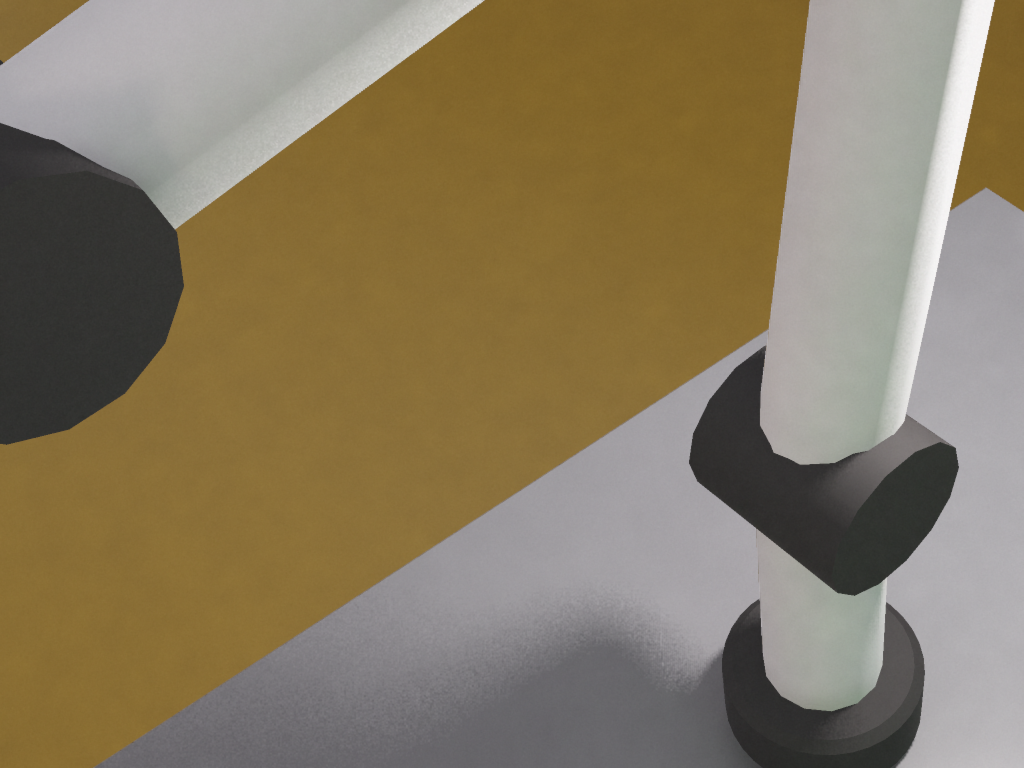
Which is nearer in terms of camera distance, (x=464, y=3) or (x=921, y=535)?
(x=464, y=3)

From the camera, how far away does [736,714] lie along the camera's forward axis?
1.943ft

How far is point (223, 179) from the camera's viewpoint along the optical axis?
11.93 inches

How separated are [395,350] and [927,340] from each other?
1187 millimetres

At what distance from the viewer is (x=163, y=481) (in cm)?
179.1

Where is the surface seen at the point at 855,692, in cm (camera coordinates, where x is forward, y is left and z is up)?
(57.2, -12.7, -11.4)

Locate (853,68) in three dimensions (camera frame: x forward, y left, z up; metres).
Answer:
(0.384, -0.084, 0.078)

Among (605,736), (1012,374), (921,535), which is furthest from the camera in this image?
(1012,374)

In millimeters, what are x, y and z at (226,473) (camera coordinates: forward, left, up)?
(1784, 328, -103)

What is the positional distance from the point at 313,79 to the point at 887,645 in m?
0.38

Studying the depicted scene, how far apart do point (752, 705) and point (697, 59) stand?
5.496ft

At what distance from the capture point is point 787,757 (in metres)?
0.58

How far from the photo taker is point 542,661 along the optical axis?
65.1 cm

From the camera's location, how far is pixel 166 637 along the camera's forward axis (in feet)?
5.40

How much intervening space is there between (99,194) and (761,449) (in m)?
0.26

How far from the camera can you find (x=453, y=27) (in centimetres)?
228.6

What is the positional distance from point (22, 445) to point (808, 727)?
4.805 ft

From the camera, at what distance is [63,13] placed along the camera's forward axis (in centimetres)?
246.8

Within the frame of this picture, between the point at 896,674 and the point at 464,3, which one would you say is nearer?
the point at 464,3

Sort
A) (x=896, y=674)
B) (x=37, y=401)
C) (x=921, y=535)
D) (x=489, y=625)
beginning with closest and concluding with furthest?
1. (x=37, y=401)
2. (x=921, y=535)
3. (x=896, y=674)
4. (x=489, y=625)

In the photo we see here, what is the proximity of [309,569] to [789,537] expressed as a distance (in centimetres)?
124.1

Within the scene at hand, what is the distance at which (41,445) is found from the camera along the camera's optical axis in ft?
6.09
